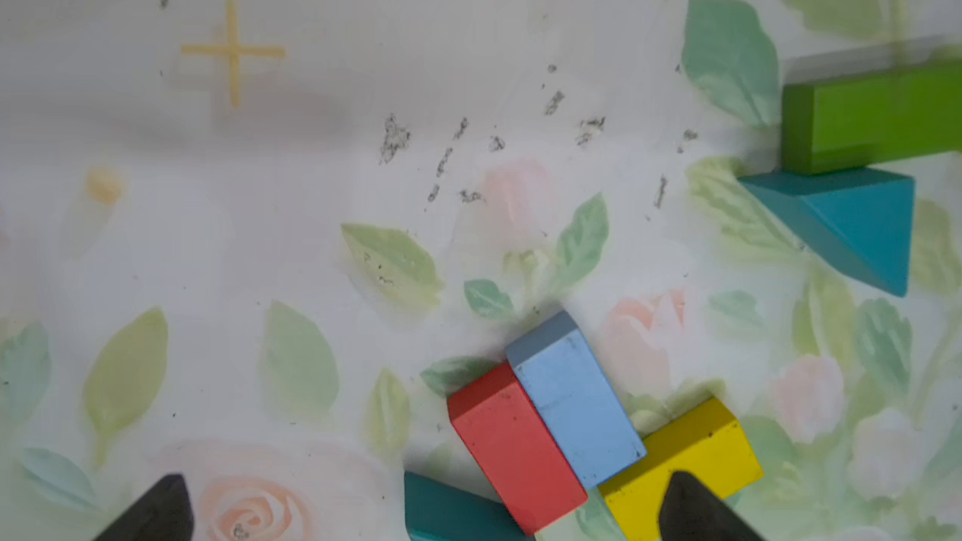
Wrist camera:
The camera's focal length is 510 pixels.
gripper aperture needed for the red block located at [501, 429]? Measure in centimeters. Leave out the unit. 2.9
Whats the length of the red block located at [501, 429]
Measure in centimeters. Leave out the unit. 6.2
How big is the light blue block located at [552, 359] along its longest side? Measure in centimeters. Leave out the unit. 6.3
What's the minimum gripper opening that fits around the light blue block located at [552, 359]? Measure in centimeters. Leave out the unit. 2.8
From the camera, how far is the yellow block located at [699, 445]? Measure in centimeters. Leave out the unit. 20.0
